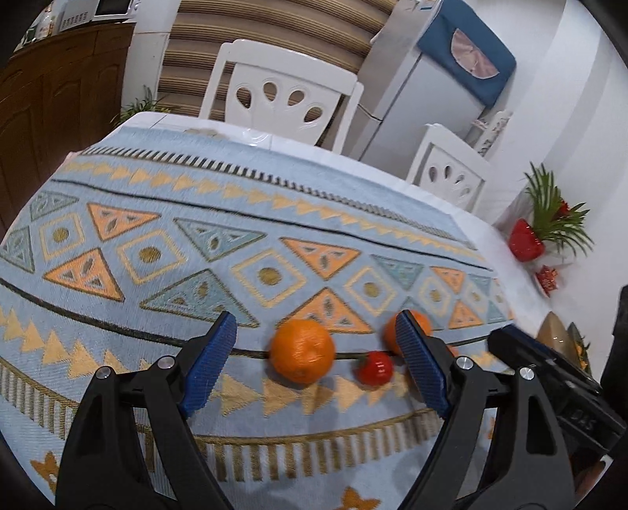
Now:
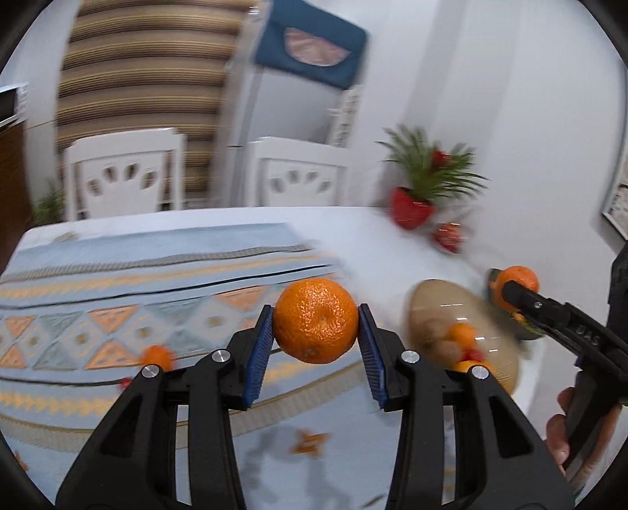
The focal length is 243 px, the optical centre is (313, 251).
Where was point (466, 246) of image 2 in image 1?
[554, 294]
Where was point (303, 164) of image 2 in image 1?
[458, 163]
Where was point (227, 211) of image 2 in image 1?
[398, 180]
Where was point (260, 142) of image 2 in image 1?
[433, 127]
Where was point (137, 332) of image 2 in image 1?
[363, 287]
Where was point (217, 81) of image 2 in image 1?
[356, 49]
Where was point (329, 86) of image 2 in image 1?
[474, 97]
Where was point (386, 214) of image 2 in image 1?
[504, 239]
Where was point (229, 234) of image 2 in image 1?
[413, 206]
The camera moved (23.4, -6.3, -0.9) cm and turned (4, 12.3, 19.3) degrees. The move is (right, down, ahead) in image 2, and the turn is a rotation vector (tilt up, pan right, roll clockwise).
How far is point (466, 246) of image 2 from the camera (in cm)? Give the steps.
In image 1: (554, 294)
Lens distortion: too large to triangulate
Depth ≈ 72.8 cm
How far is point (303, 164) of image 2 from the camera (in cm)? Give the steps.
In image 1: (458, 163)
Lens distortion: too large to triangulate
Depth ≈ 72.7 cm
